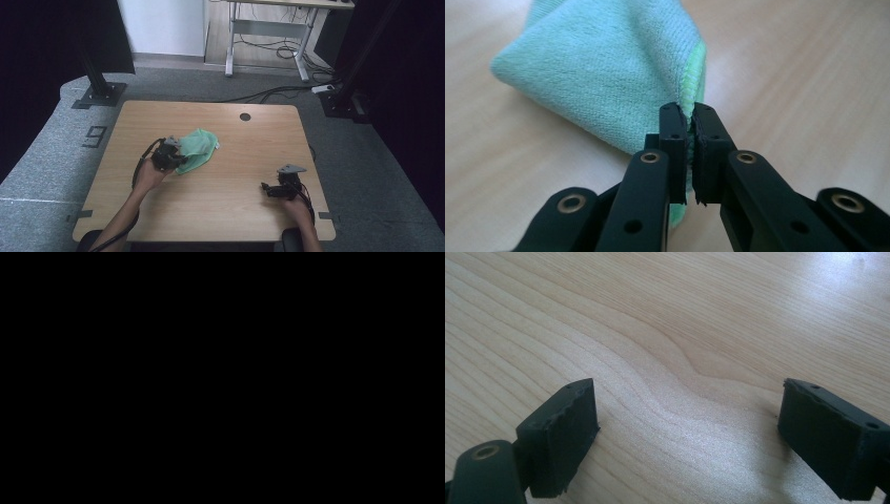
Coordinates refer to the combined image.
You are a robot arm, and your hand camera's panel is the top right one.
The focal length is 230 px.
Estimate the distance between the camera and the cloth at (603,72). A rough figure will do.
About 144 mm.
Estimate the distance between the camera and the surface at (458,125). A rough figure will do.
About 158 mm.
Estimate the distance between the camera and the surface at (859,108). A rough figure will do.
About 187 mm.
